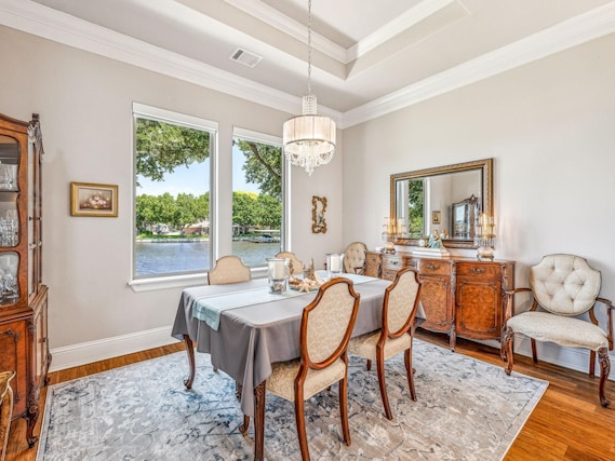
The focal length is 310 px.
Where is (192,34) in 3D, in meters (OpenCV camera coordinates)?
(-1.12, -1.92, 2.97)

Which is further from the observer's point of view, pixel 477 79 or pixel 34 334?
pixel 477 79

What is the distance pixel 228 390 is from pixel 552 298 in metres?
3.04

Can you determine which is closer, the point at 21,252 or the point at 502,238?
the point at 21,252

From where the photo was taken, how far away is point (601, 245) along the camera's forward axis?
2.86 meters

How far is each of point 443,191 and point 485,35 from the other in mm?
1668

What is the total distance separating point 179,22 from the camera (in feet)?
9.16

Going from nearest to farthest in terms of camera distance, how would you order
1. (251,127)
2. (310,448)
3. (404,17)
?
(310,448) → (404,17) → (251,127)

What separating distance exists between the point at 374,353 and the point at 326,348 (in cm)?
59

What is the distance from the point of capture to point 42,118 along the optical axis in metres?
2.65

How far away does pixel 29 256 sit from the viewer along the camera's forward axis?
2.05 m

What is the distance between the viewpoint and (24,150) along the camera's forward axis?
6.30 ft

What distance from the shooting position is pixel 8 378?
1426mm

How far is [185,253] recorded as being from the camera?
145 inches

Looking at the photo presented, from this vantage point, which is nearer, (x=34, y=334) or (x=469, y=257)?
(x=34, y=334)

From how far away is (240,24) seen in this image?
116 inches

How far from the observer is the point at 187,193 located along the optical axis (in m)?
3.67

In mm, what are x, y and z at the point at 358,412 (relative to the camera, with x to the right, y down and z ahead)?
(354, 1287, 2181)

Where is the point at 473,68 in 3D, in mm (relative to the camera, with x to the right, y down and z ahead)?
(1898, -1853, 3590)

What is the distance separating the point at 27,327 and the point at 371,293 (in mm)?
2305

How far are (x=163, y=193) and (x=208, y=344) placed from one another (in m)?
2.16

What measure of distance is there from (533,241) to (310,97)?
2686 mm

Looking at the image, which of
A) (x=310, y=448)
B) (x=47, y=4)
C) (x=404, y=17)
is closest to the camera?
(x=310, y=448)
